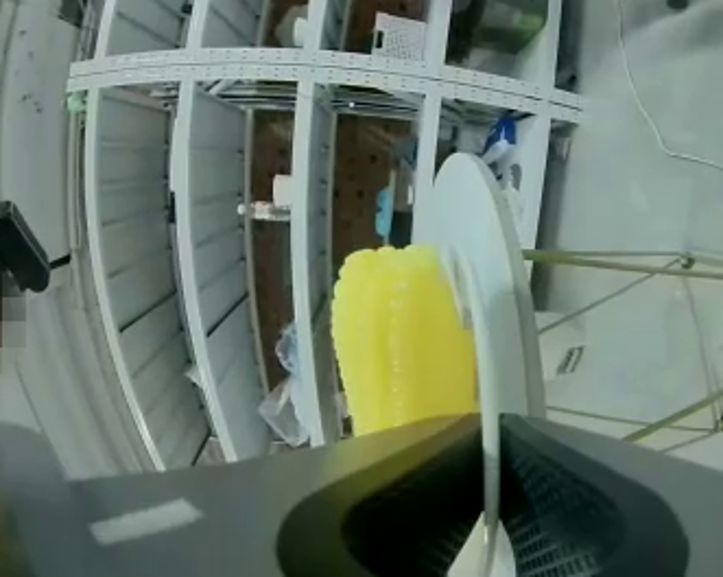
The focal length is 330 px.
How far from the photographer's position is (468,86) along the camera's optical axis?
90.9 cm

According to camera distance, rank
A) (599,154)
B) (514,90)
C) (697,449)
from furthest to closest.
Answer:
(514,90) → (599,154) → (697,449)

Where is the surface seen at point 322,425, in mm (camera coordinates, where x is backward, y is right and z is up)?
(-1374, -178, -547)

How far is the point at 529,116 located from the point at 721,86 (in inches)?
28.30

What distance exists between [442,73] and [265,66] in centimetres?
55.4

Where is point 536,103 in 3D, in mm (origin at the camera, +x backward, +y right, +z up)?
(-898, 546, 631)

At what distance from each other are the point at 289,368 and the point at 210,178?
767 millimetres

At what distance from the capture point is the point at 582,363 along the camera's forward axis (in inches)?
36.29

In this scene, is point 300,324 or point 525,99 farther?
point 300,324

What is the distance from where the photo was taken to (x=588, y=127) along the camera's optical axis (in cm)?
85.0

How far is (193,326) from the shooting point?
49.06 inches

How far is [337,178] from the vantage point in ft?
5.30

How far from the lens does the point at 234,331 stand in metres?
1.62

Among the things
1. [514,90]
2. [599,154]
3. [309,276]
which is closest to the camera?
[599,154]

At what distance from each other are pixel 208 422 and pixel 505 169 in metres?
2.23

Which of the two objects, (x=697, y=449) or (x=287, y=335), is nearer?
(x=697, y=449)

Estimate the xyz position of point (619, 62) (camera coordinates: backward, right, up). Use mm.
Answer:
(-650, 720, 700)

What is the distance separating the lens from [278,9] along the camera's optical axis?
137.7cm

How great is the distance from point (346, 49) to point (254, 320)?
1.41 m

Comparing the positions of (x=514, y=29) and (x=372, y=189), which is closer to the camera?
(x=514, y=29)

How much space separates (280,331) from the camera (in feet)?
6.30

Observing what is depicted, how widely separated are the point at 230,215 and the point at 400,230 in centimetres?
81.6

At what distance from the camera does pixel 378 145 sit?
1.55 m
